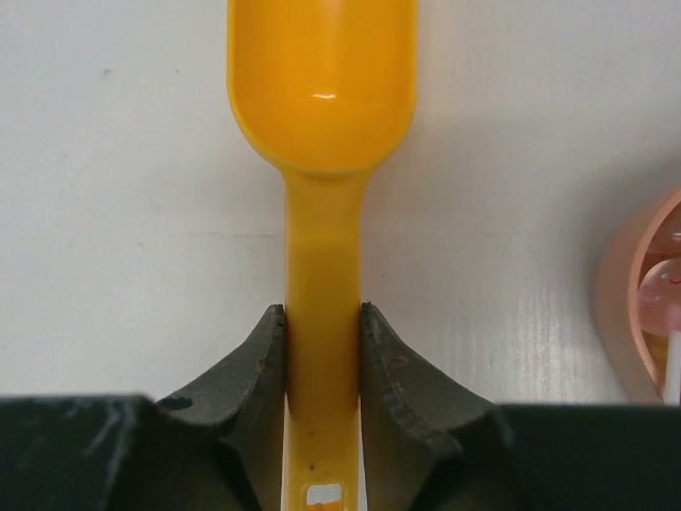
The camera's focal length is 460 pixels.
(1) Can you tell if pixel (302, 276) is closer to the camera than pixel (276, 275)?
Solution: Yes.
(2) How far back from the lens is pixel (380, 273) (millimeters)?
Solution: 175 mm.
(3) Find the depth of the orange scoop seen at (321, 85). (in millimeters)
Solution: 130 mm.
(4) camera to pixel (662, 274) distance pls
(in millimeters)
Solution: 111 mm.
